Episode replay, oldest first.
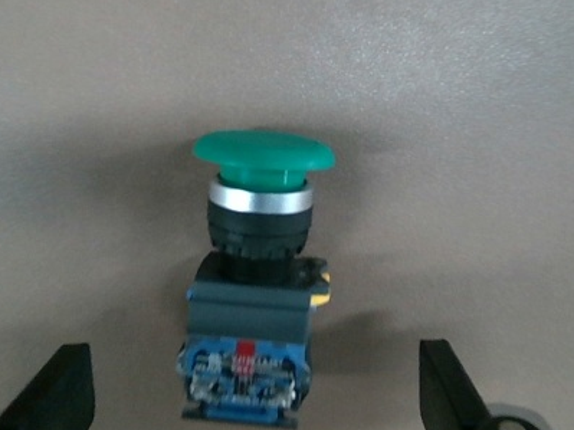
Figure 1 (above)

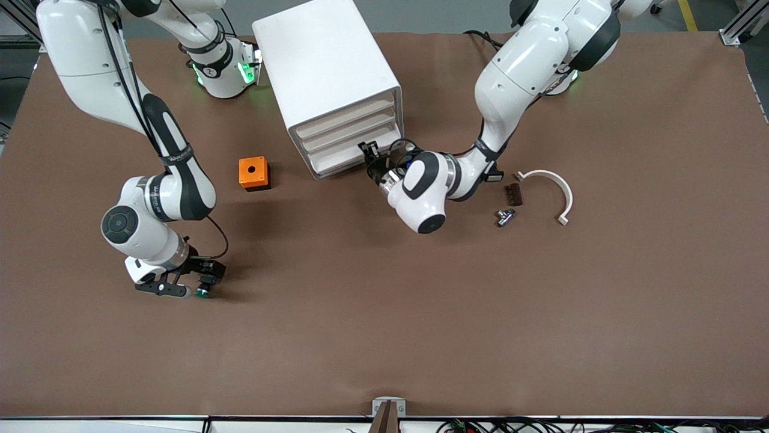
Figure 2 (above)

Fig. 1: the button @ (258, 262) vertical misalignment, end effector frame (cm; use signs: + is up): +2.9
